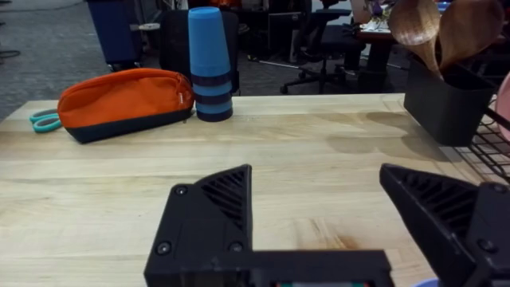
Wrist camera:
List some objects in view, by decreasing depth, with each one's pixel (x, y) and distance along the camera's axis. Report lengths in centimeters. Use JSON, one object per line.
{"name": "teal scissors", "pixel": [44, 121], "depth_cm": 56.1}
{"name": "orange pencil case", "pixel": [127, 101], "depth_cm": 52.9}
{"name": "blue stacked cup", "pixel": [209, 55], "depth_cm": 49.7}
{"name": "pink plate", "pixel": [503, 100], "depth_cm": 46.4}
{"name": "black wire dish rack", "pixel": [488, 152], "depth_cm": 45.5}
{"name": "wooden spoon", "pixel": [413, 24], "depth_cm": 43.9}
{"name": "black utensil holder", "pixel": [452, 109], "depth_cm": 42.2}
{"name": "wooden spoon", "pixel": [467, 27], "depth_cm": 36.8}

